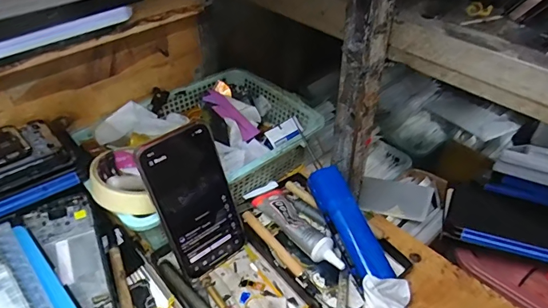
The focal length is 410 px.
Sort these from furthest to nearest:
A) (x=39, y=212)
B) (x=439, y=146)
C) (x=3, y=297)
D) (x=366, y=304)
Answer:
1. (x=439, y=146)
2. (x=39, y=212)
3. (x=366, y=304)
4. (x=3, y=297)

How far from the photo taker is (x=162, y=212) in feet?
1.25

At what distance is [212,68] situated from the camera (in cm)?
59.2

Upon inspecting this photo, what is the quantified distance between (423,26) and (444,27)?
0.02 meters

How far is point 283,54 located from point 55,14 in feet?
1.74

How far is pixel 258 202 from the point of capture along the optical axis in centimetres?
47.5

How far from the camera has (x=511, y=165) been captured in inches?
19.32

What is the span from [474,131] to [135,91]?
54.5cm

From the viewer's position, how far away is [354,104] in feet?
1.30

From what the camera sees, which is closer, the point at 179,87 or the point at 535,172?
the point at 535,172

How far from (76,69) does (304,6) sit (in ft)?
0.85

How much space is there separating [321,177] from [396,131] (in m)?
0.35

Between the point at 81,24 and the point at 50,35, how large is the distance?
2.9cm

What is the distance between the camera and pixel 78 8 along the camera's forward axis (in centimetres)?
36.3

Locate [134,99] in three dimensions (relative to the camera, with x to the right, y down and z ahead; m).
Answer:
(-0.180, -0.070, 0.533)

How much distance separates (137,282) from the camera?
15.97 inches

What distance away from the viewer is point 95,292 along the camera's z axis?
0.36 metres

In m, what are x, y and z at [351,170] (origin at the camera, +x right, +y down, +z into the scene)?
(0.083, 0.018, 0.445)

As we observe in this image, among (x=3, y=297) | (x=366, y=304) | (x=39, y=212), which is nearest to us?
(x=3, y=297)

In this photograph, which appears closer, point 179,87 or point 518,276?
point 518,276

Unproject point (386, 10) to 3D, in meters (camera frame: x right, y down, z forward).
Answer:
(0.094, -0.120, 0.346)

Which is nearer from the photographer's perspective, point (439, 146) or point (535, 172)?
point (535, 172)

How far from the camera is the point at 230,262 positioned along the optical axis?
1.439ft
